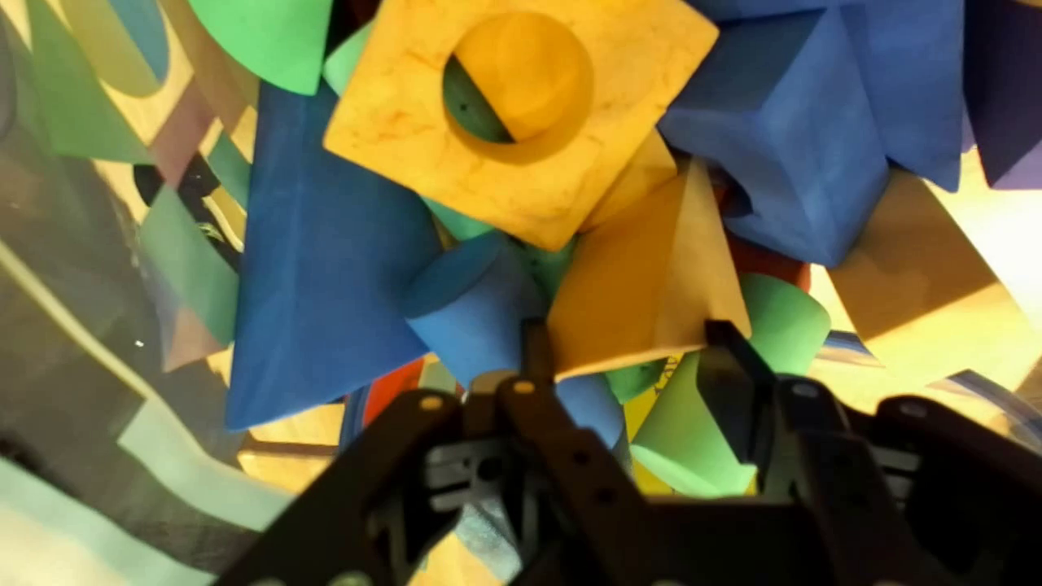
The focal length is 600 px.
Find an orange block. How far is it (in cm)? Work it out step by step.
Pixel: (630, 276)
Edge pixels: (557, 291), (727, 244)
Apparent span = sqrt((727 - 557)^2 + (291 - 244)^2) = 176 px
Actual span: about 5.3 cm
Distance = focal length * actual span / apparent span = 600 * 5.3 / 176 = 18.1 cm
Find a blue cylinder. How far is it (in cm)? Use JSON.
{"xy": [488, 301], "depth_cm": 16.8}
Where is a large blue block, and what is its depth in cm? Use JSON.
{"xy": [317, 268], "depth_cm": 17.2}
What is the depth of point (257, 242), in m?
0.179
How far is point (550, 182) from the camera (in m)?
0.168
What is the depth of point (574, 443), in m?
0.098
